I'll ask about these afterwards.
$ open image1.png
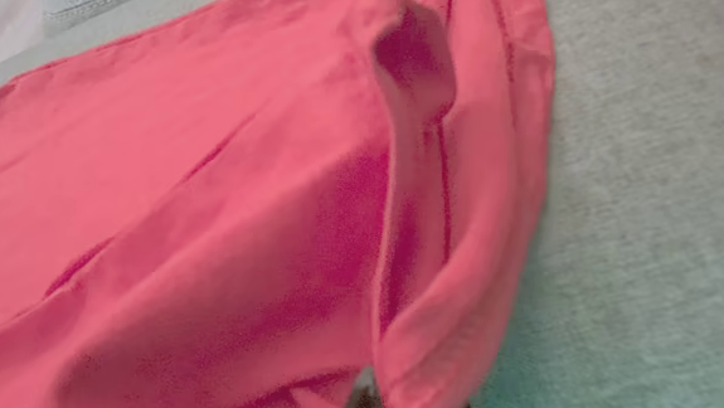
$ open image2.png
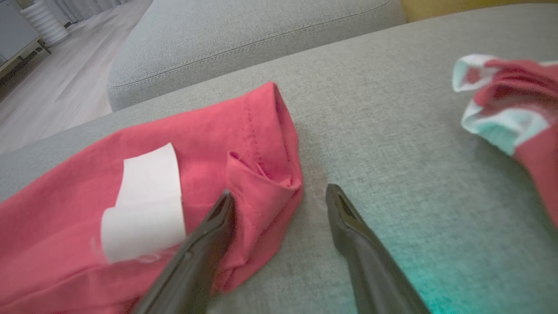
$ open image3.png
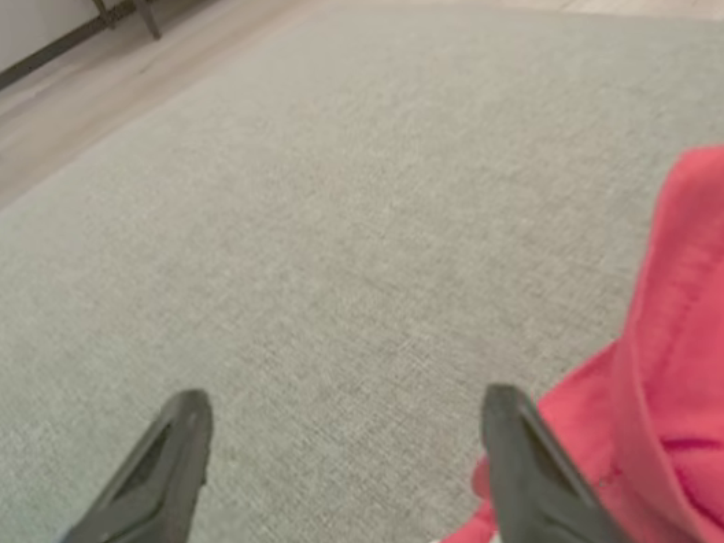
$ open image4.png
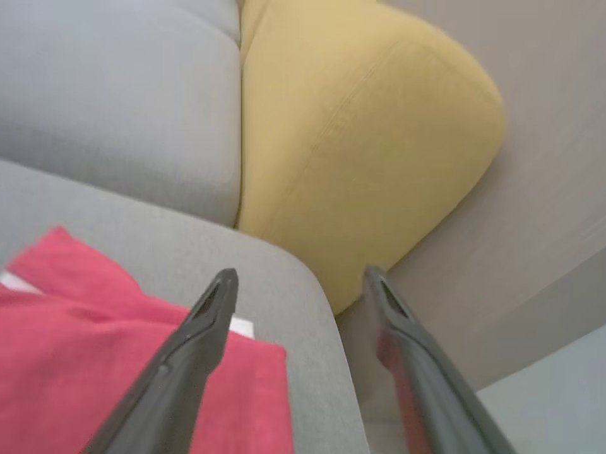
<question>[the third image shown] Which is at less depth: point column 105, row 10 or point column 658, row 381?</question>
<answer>Point column 658, row 381</answer>
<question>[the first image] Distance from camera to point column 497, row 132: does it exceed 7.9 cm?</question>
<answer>Yes</answer>
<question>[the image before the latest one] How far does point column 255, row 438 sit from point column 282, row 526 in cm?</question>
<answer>3.1 cm</answer>
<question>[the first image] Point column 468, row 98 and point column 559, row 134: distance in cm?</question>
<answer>2.3 cm</answer>
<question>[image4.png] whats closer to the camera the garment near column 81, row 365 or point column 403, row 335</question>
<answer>Point column 403, row 335</answer>
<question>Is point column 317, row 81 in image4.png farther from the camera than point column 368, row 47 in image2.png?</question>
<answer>Yes</answer>
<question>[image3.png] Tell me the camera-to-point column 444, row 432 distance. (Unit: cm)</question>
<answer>16.4 cm</answer>
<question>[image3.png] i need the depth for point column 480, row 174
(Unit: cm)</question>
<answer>24.7 cm</answer>
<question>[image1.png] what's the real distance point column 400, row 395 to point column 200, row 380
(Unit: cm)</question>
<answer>3.9 cm</answer>
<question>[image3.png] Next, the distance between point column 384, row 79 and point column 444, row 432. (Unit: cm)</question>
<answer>23.1 cm</answer>
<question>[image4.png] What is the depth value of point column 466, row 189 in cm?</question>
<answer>51.0 cm</answer>
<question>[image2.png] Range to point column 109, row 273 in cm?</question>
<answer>8.1 cm</answer>
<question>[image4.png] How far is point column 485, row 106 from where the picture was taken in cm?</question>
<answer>45.2 cm</answer>
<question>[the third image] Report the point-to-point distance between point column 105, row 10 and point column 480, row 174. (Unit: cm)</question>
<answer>211.0 cm</answer>
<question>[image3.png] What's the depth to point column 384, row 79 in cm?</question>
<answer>35.1 cm</answer>
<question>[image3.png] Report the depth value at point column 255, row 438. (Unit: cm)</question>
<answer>18.2 cm</answer>
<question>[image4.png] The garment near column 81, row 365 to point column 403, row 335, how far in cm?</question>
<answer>15.4 cm</answer>
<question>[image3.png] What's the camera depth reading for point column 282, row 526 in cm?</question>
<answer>15.8 cm</answer>
